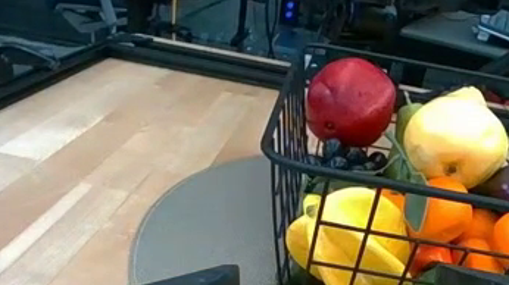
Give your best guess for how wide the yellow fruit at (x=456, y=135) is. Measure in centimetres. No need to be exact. 8
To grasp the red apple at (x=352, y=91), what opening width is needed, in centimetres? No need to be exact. 8
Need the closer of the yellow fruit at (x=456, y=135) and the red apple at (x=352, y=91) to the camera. yellow fruit
